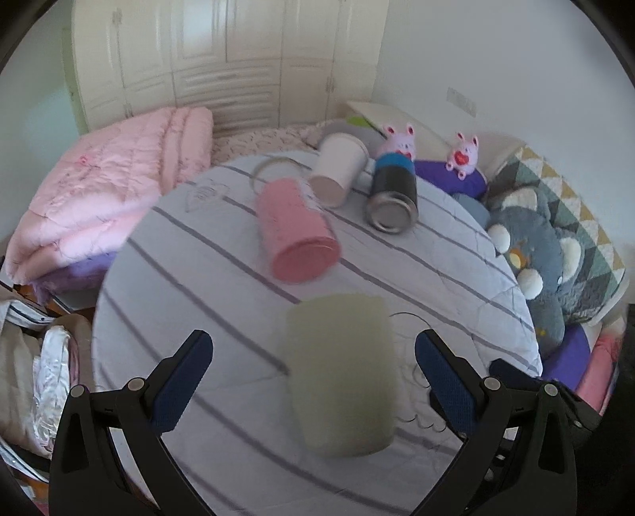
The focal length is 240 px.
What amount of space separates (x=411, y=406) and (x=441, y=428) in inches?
1.60

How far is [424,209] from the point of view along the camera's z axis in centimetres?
33.2

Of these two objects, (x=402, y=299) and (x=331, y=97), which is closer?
(x=402, y=299)

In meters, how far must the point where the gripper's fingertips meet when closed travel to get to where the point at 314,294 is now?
0.102

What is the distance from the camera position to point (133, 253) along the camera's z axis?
0.779 ft

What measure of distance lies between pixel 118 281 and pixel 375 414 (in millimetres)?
280

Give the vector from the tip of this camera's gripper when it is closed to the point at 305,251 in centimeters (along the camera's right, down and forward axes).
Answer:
(-0.5, -4.3, 7.3)

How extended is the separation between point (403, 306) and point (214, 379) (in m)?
0.189

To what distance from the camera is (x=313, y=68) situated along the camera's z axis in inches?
55.74

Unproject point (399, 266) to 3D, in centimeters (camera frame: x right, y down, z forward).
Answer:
(9.9, 0.6, 26.3)

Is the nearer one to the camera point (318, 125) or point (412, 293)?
point (412, 293)

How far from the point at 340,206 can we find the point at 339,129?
1054mm

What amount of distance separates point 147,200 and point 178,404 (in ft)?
2.340

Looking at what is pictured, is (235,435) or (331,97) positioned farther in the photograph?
(331,97)

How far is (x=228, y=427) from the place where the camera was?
0.489 ft

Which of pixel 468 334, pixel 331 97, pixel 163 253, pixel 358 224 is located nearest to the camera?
pixel 468 334

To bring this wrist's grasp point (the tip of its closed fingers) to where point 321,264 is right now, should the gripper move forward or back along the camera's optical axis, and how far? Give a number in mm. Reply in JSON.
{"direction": "forward", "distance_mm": 98}

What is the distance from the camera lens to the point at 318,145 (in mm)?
1190

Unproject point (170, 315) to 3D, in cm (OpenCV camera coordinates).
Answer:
(-13.4, 5.1, 20.1)

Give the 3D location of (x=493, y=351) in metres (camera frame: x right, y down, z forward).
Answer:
(0.200, 0.099, 0.202)

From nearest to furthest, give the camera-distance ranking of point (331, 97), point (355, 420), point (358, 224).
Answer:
point (355, 420), point (358, 224), point (331, 97)

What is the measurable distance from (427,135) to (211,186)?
1.353 metres

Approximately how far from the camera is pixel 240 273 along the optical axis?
9.38 inches

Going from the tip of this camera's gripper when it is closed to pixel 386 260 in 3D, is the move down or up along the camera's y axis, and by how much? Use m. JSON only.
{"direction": "up", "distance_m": 0.035}

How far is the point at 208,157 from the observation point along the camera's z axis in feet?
2.801

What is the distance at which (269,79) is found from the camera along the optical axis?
1403mm

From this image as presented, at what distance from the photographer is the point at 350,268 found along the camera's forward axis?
10.06 inches
